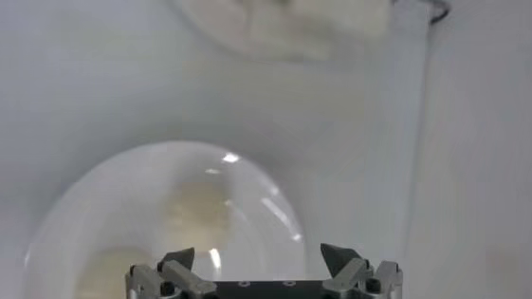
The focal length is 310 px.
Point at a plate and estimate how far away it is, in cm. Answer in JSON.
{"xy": [176, 196], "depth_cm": 36.9}
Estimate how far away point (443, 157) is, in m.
0.473
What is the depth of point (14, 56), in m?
0.314
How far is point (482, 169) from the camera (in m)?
0.420
